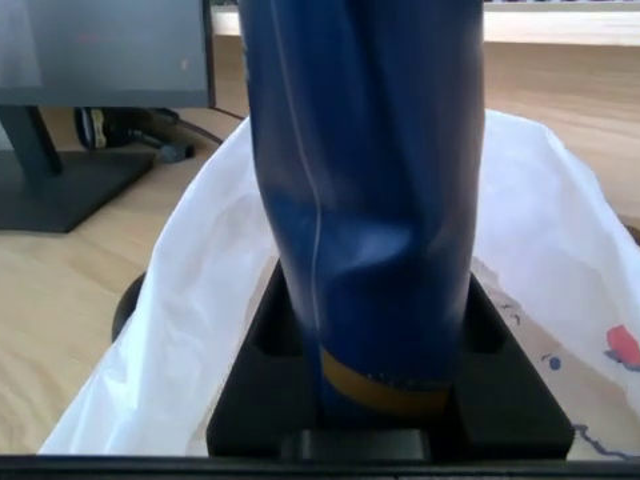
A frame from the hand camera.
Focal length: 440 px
Operator: How distant is the point at (542, 50) from the point at (167, 68) (cm)?
Robot: 32.4 cm
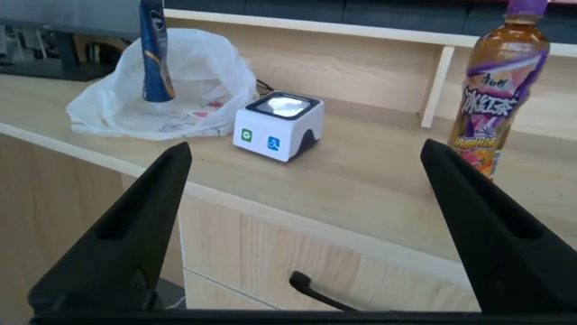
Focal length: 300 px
Operator: How distant is the point at (161, 36) from the point at (109, 298) (cm)?
Robot: 54.3 cm
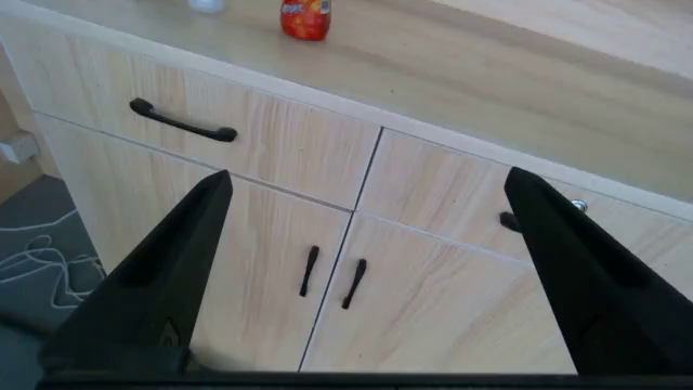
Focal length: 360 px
Operator: How distant is the point at (470, 207) from the point at (442, 87) (cm)?
Robot: 15.2 cm
